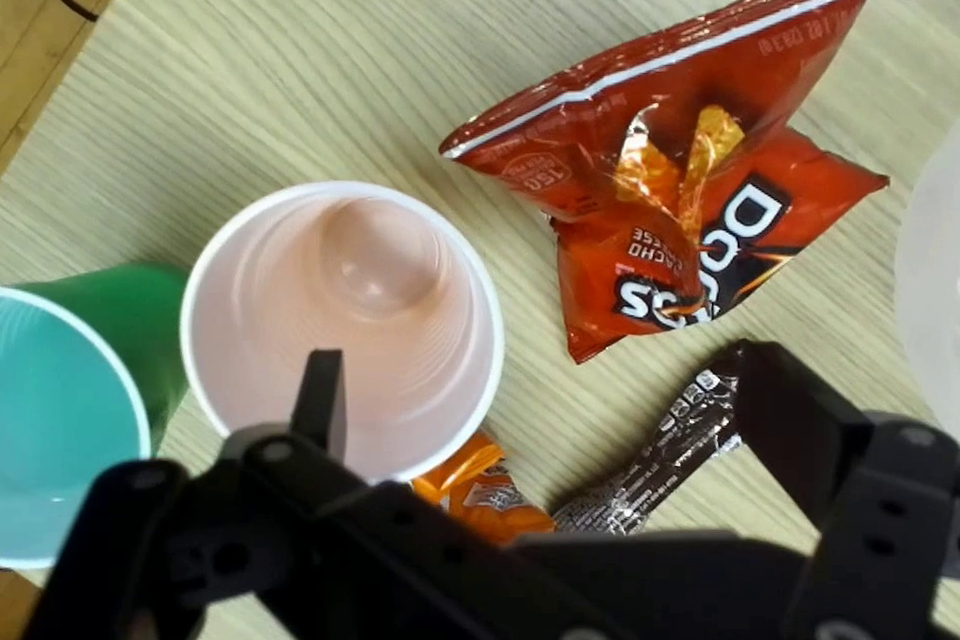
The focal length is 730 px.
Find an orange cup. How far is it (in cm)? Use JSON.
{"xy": [359, 331], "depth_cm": 32.7}
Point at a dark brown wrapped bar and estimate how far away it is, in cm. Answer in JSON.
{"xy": [663, 457], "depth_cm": 32.6}
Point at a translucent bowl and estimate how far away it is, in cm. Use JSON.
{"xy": [928, 270], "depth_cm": 30.8}
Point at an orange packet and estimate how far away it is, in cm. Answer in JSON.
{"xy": [492, 501], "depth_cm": 30.6}
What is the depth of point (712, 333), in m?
0.322
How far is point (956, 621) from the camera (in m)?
0.351
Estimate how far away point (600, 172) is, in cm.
22.7
